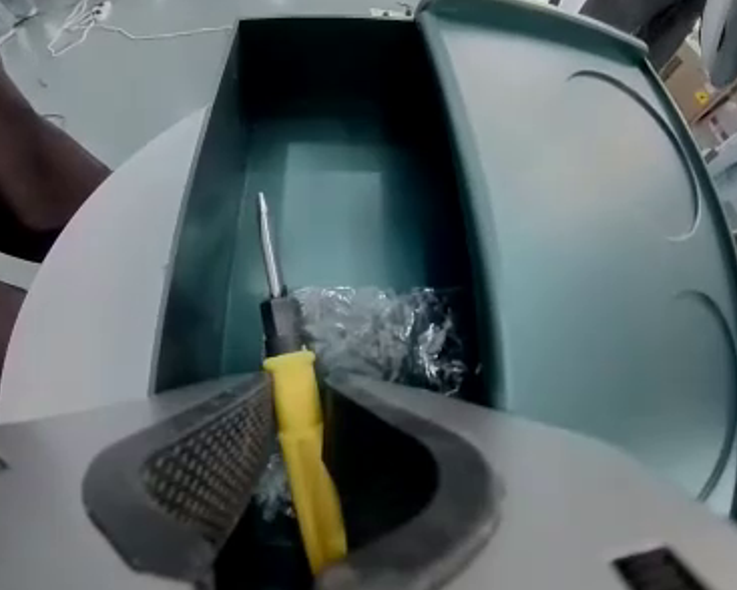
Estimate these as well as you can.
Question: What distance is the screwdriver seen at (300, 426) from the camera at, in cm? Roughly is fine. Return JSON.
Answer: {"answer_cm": 11}

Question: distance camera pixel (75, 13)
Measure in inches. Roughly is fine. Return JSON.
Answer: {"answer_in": 31}

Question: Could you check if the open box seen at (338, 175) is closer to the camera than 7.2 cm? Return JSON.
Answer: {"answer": false}

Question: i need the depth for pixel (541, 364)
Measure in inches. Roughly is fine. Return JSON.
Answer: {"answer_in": 3}

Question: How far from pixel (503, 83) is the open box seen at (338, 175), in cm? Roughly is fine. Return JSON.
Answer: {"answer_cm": 9}

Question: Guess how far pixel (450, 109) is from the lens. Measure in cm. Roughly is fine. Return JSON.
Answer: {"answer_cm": 9}

